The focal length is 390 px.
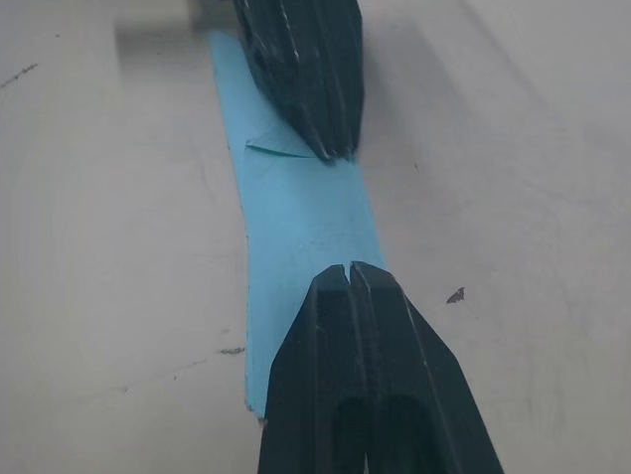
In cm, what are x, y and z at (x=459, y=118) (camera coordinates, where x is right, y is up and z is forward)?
(5.5, 4.5, 14.7)

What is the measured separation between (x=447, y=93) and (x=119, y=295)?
0.137 metres

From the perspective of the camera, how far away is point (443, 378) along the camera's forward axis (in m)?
0.063

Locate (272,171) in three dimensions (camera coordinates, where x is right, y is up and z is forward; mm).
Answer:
(-13, 20, 119)

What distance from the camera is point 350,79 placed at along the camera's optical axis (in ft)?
0.390

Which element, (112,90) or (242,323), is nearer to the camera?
(242,323)

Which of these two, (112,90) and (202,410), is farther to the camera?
(112,90)

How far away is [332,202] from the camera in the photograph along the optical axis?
11.3cm

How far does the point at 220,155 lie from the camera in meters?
0.125

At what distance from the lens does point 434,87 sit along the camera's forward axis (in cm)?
15.3

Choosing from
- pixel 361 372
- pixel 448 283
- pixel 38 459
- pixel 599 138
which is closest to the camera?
pixel 361 372

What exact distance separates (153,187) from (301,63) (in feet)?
0.188

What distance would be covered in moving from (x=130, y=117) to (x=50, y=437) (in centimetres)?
9.5

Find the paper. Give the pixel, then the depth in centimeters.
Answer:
[296,207], 11.2 centimeters

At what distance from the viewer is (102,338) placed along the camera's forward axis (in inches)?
3.75

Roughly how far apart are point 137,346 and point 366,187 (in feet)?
0.261

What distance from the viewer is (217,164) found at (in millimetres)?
124

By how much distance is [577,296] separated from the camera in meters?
0.117
